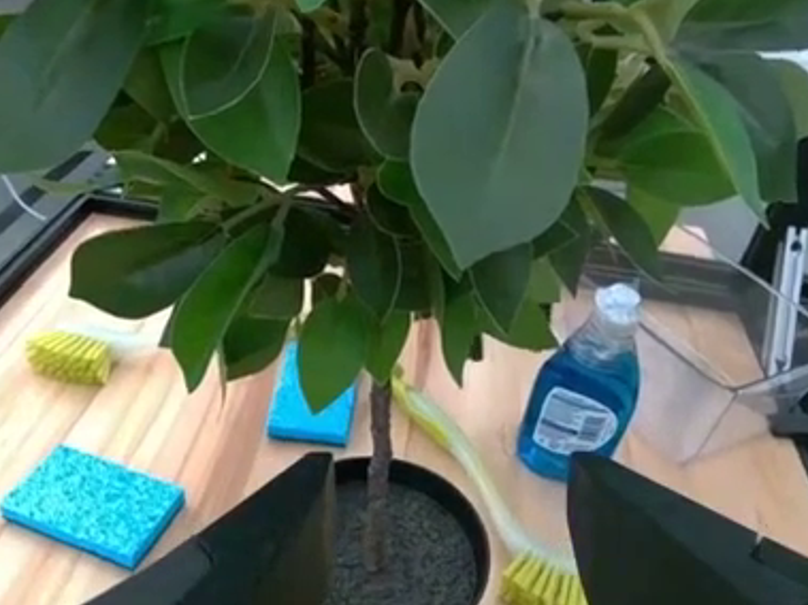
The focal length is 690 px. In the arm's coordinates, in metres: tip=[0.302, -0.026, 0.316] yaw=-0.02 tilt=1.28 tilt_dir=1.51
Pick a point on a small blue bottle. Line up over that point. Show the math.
Small blue bottle: at (585, 395)
Going straight down, the gripper lands: below the image
Gap right in the image ≈ 0.150 m
Gap up in the image ≈ 0.301 m
Image right, in the arm's axes = (cos(yaw), sin(yaw)) = (cos(-0.02), sin(-0.02)) = (1.000, -0.020)
Image up, in the arm's axes = (-sin(yaw), cos(yaw)) = (0.020, 1.000)
Move = gap right × image right + gap up × image up = 0.150 × (1.000, -0.020) + 0.301 × (0.020, 1.000) = (0.156, 0.298) m
Target = tip + move = (0.302, -0.026) + (0.156, 0.298) = (0.458, 0.272) m
Length of the move = √(0.156² + 0.298²) = 0.336 m
Lined up before the move (within 0.02 m)? 0.336 ≥ 0.02, so no
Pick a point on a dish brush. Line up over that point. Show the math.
Dish brush: at (542, 584)
Going straight down, the gripper lands: below the image
Gap right in the image ≈ 0.118 m
Gap up in the image ≈ 0.190 m
Image right, in the arm's axes = (cos(yaw), sin(yaw)) = (cos(-0.02), sin(-0.02)) = (1.000, -0.020)
Image up, in the arm's axes = (-sin(yaw), cos(yaw)) = (0.020, 1.000)
Move = gap right × image right + gap up × image up = 0.118 × (1.000, -0.020) + 0.190 × (0.020, 1.000) = (0.122, 0.188) m
Target = tip + move = (0.302, -0.026) + (0.122, 0.188) = (0.424, 0.162) m
Length of the move = √(0.122² + 0.188²) = 0.224 m
Lined up before the move (within 0.02 m)? 0.224 ≥ 0.02, so no
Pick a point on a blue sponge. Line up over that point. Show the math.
Blue sponge: at (86, 501)
Going straight down, the gripper lands: below the image
Gap right in the image ≈ -0.183 m
Gap up in the image ≈ 0.241 m
Image right, in the arm's axes = (cos(yaw), sin(yaw)) = (cos(-0.02), sin(-0.02)) = (1.000, -0.020)
Image up, in the arm's axes = (-sin(yaw), cos(yaw)) = (0.020, 1.000)
Move = gap right × image right + gap up × image up = -0.183 × (1.000, -0.020) + 0.241 × (0.020, 1.000) = (-0.178, 0.245) m
Target = tip + move = (0.302, -0.026) + (-0.178, 0.245) = (0.124, 0.219) m
Length of the move = √((-0.178)² + 0.245²) = 0.303 m
Lined up before the move (within 0.02 m)? 0.303 ≥ 0.02, so no
